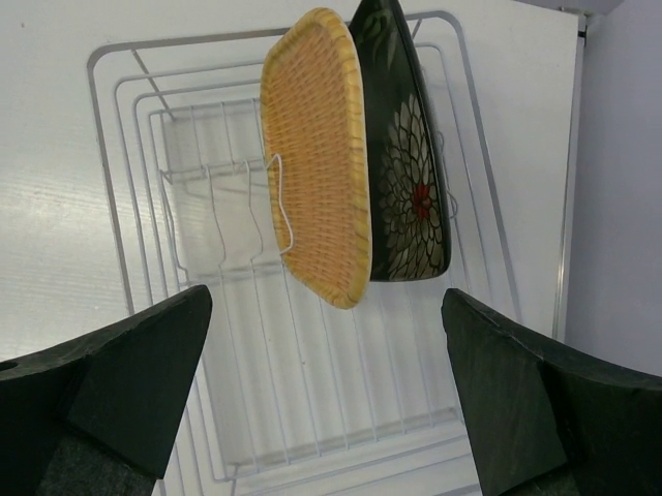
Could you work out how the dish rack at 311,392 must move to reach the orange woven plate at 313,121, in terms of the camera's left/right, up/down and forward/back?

0.4 inches to the right, 9.4 inches up and 5.0 inches back

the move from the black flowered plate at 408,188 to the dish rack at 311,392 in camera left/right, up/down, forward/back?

3.1 inches to the left, 7.6 inches down and 4.7 inches forward

